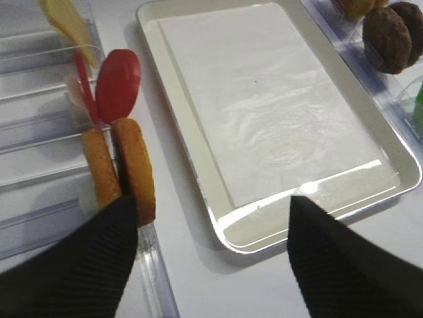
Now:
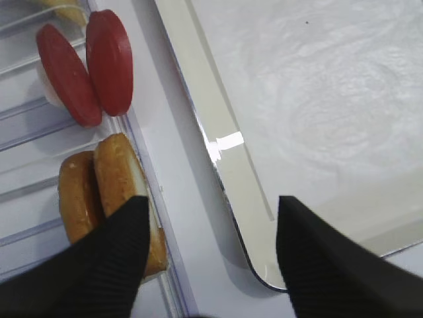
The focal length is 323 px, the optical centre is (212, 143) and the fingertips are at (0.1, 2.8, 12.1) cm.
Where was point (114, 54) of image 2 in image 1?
[127, 76]
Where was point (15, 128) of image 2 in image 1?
[21, 136]
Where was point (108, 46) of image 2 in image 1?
[123, 70]
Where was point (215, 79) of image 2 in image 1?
[191, 109]
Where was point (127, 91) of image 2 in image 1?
[132, 101]
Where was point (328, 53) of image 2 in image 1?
[270, 101]
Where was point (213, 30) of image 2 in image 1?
[190, 79]
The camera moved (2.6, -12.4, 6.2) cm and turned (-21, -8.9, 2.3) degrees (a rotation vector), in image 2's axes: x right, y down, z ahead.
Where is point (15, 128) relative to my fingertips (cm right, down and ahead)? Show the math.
Same point in image 1: (21, 136)
Lens distortion: small
Without the rotation = (21, 136) rotated by (21, 8.9, -2.3) degrees = (71, 23)
Parallax in y = 23 - 128 = -105 px
Pixels from centre = 23 - 143 = -120 px
Depth = (focal length · move down - pixels from centre · move ahead) / parallax = (323 · (-12.4) - (-120) · 6.2) / (-105) = (-4005.2 - (-744)) / (-105) = -3261.2 / (-105) = 31.1 cm
Right of the camera ≈ -18.7 cm
Down from the camera ≈ -1.4 cm
From the fingertips = (right, down, depth) - fingertips = (-18.7, -1.4, 31.1) - (0.1, 2.8, 12.1) = (-18.8, -4.2, 19.0) cm
Between the fingers? no
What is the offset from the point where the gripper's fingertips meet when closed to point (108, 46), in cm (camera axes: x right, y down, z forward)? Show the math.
Same point in image 1: (123, 70)
Lens distortion: small
Without the rotation = (123, 70) rotated by (21, 8.9, -2.3) degrees = (160, -64)
Parallax in y = -64 - 46 = -110 px
Pixels from centre = -64 - 143 = -207 px
Depth = (focal length · move down - pixels from centre · move ahead) / parallax = (323 · (-12.4) - (-207) · 6.2) / (-110) = (-4005.2 - (-1283.4)) / (-110) = -2721.8 / (-110) = 24.7 cm
Right of the camera = (x - centre x) · depth / focal length = (108 - 212) · 24.7 / 323 = -8.0 cm
Down from the camera = (y - centre y) · depth / focal length = (46 - 143) · 24.7 / 323 = -7.4 cm
From the fingertips = (right, down, depth) - fingertips = (-8.0, -7.4, 24.7) - (0.1, 2.8, 12.1) = (-8.1, -10.2, 12.6) cm
Between the fingers? no
